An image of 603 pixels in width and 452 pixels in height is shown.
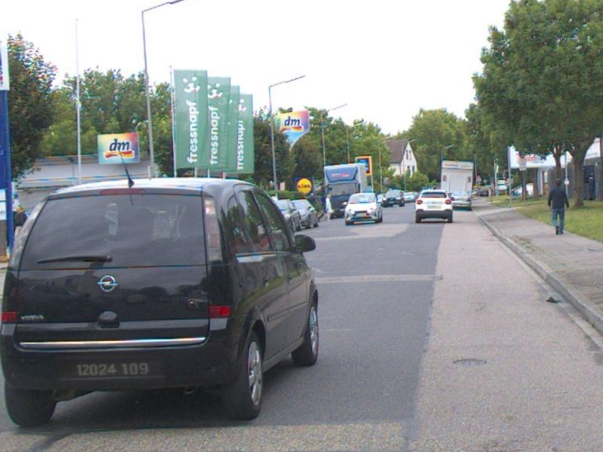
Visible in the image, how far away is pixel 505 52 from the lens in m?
59.7

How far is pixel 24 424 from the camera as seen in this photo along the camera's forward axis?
8.31 m

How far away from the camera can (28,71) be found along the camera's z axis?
4115cm

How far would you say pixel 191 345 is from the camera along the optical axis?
25.5ft

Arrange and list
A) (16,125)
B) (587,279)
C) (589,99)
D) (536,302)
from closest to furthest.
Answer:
(536,302), (587,279), (16,125), (589,99)

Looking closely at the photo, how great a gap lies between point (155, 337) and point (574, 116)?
169 ft

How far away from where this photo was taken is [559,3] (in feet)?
192

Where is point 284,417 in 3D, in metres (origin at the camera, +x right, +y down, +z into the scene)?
(-0.11, 1.24, 8.55)

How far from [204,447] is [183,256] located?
126 cm

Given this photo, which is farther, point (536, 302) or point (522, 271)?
point (522, 271)

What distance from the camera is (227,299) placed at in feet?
25.9

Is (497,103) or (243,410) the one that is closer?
(243,410)

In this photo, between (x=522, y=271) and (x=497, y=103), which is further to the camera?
(x=497, y=103)

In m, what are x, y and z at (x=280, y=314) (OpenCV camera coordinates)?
(-0.14, 0.61, 9.15)

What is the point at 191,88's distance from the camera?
175ft

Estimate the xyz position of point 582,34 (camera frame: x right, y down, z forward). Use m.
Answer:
(13.08, -8.51, 56.63)

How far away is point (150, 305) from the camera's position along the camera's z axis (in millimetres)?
7750

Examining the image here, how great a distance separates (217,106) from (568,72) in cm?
1615

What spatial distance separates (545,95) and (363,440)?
50674 millimetres

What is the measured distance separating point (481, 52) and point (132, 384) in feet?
184

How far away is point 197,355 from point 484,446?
6.04 feet

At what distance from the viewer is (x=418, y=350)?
1189 cm

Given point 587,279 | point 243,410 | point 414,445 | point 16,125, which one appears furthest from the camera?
point 16,125
